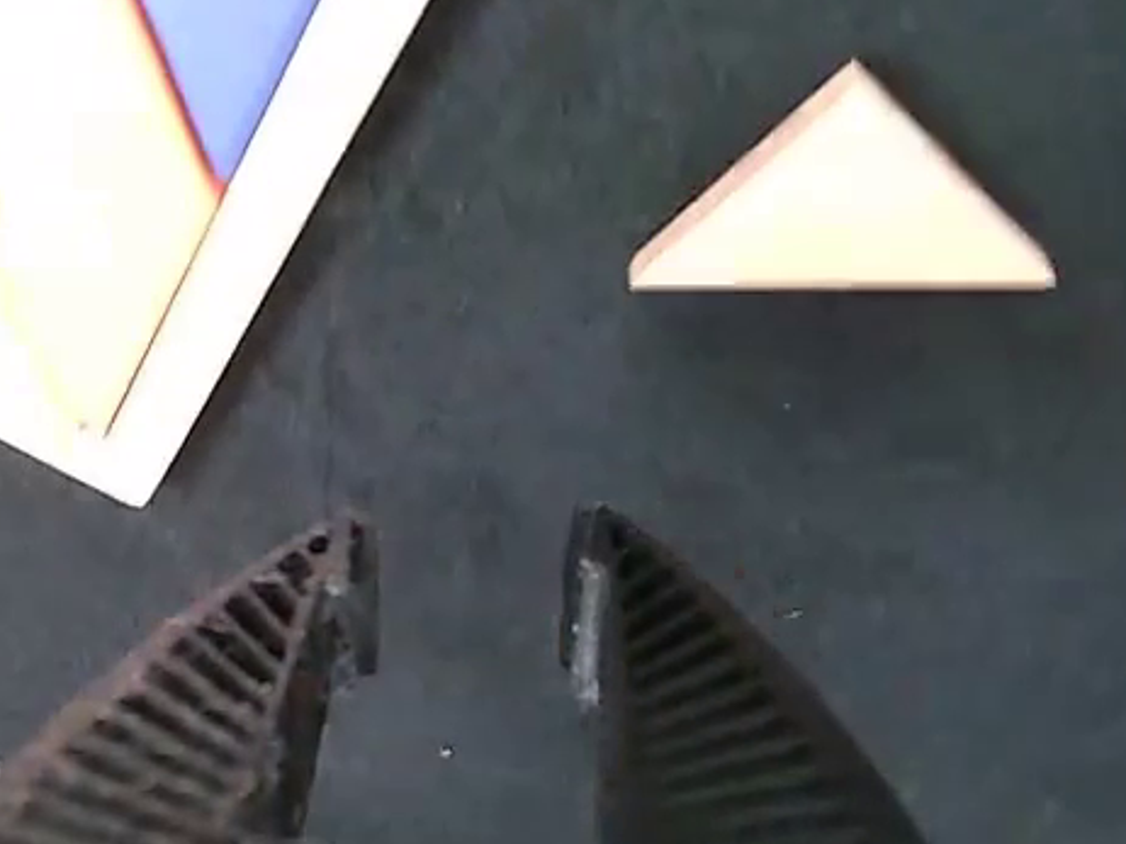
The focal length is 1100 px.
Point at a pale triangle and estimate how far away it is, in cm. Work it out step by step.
Pixel: (847, 205)
Endpoints: (842, 66), (842, 290)
Size in pixels = 290 - 66 = 224 px
Physical size ~ 2.8 cm
Depth = focal length * physical size / size in pixels = 1100 * 2.8 / 224 = 13.8 cm
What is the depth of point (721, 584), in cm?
17.9
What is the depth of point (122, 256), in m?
0.152
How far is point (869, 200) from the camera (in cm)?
13.3
